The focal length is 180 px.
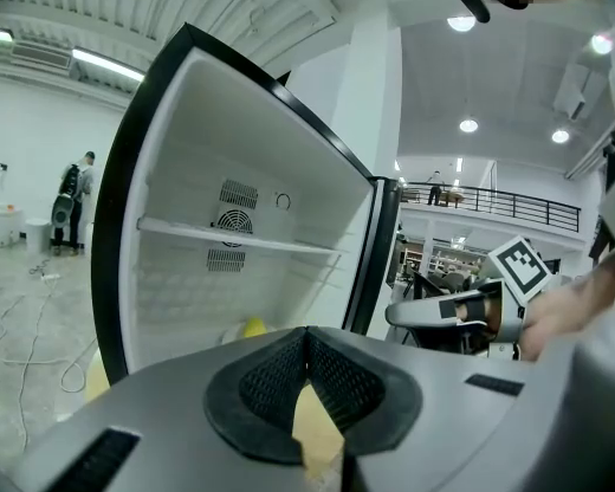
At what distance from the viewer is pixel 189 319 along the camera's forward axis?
1.062ft

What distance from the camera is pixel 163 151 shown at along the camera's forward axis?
0.225 meters

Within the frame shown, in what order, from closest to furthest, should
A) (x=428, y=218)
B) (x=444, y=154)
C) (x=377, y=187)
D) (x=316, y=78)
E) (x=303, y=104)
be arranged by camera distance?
(x=303, y=104), (x=377, y=187), (x=316, y=78), (x=444, y=154), (x=428, y=218)

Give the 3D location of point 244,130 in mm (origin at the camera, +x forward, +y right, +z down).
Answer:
(213, -87, -160)

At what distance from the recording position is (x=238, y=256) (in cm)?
39.2

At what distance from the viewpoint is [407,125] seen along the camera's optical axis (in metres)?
4.015

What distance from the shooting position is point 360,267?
38.0 cm

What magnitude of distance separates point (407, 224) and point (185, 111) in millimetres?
6457

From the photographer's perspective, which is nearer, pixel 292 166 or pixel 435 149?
pixel 292 166

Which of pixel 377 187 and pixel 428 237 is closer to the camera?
pixel 377 187

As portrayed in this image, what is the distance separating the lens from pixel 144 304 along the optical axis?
0.827 feet

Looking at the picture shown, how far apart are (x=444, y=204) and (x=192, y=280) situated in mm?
6867

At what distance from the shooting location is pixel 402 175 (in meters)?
5.625

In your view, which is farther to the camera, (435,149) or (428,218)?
(428,218)

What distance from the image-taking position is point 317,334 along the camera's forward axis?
3.82 inches

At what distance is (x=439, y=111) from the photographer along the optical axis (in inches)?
122.70

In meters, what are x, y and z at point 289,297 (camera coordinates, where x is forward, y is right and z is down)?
(0.480, -0.050, 0.142)

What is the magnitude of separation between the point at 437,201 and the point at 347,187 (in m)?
6.418

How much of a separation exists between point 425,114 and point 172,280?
5.597m

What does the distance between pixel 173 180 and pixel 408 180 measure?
6.967 meters

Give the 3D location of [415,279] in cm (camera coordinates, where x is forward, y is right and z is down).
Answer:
(162.4, 107.9, 34.0)

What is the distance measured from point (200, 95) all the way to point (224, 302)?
0.390m

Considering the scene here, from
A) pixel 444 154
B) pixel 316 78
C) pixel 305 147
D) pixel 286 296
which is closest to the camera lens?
pixel 305 147
